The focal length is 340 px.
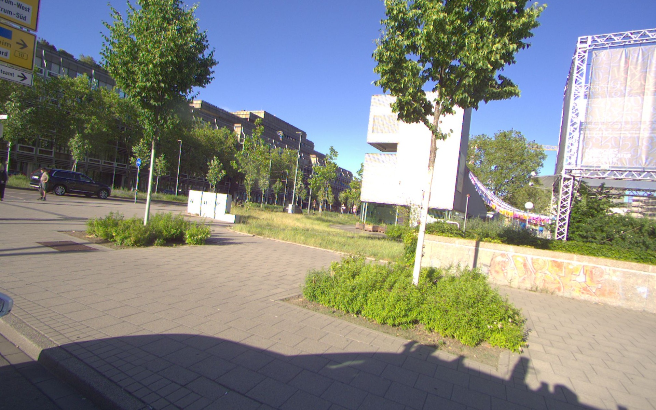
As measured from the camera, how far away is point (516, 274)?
25.8ft

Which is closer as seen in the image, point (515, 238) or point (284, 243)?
point (284, 243)

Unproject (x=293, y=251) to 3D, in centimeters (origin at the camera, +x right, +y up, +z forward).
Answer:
(-99, -100, 926)

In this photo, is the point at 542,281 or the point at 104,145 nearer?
the point at 542,281

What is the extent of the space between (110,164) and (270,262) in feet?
235

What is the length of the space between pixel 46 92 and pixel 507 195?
77.9 metres

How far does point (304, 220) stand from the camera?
30219 millimetres

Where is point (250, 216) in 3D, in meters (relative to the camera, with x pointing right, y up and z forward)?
(-5.06, -0.15, 21.57)

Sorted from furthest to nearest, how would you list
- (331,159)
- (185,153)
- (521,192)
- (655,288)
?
(185,153) → (521,192) → (331,159) → (655,288)

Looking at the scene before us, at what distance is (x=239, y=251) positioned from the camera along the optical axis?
8414 millimetres

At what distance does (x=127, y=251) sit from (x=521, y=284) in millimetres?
8701

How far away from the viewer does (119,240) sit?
295 inches

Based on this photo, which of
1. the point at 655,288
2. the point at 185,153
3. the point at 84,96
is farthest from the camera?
the point at 185,153

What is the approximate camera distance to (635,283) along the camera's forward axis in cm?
683

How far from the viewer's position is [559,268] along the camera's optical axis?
7484mm

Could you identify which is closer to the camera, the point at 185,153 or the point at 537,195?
the point at 537,195

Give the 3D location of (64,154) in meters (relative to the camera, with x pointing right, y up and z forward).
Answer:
(-45.82, 9.90, 58.27)

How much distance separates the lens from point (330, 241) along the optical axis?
1151 cm

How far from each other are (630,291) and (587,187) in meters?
9.88

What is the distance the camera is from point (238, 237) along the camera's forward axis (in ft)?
36.3

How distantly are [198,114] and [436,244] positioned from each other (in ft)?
23.9

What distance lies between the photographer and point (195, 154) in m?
67.8

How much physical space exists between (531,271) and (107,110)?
6718cm
